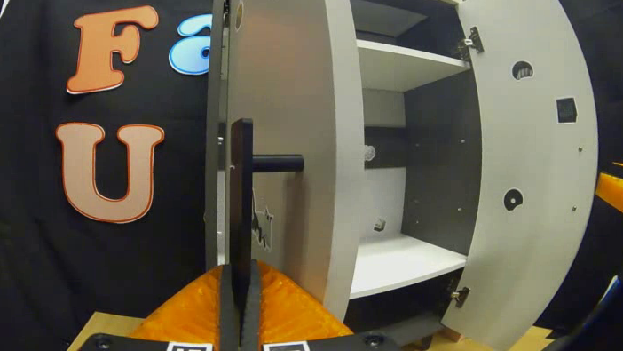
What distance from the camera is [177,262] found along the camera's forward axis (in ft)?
2.026

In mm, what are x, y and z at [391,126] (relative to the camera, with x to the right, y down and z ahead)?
(158, -99, 527)

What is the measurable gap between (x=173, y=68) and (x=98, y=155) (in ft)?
0.995

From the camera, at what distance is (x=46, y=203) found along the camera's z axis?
0.474m

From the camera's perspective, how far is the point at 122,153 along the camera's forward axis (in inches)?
21.39

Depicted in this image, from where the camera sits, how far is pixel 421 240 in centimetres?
51.0

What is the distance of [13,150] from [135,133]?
0.362 m

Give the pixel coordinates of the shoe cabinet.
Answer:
(406, 68)

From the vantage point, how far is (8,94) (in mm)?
374

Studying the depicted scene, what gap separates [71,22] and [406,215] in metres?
0.947

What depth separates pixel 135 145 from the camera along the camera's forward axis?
55.1 centimetres

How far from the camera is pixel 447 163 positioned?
455 millimetres

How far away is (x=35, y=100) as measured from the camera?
1.386ft

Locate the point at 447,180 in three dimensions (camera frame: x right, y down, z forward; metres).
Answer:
(0.240, 0.019, 0.457)

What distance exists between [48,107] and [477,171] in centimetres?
90.5

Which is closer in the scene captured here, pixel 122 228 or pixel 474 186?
pixel 474 186
